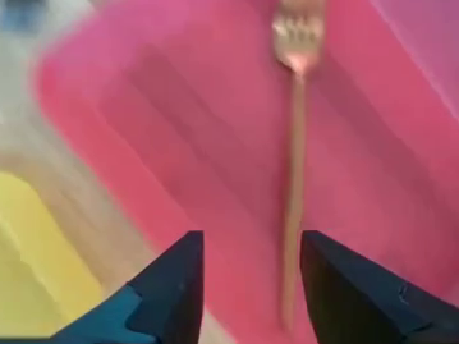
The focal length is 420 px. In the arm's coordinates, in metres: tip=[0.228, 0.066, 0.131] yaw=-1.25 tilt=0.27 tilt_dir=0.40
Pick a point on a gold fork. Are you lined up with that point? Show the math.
Gold fork: pixel (297, 146)
Where the gripper would land: (245, 192)
Offset right in the picture ≈ 0.031 m
Offset up in the picture ≈ 0.028 m
Picture right, in the arm's axes = (cos(yaw), sin(yaw)) = (cos(-1.25), sin(-1.25)) = (0.315, -0.949)
Picture up, in the arm's axes = (-sin(yaw), cos(yaw)) = (0.949, 0.315)
Move = offset right × picture right + offset up × picture up = 0.031 × (0.315, -0.949) + 0.028 × (0.949, 0.315) = (0.036, -0.021) m
New position = tip + move = (0.228, 0.066) + (0.036, -0.021) = (0.264, 0.045) m
Distance to move = √(0.036² + (-0.021)²) = 0.042 m
Lined up (within 0.02 m)? 0.042 ≥ 0.02, so no
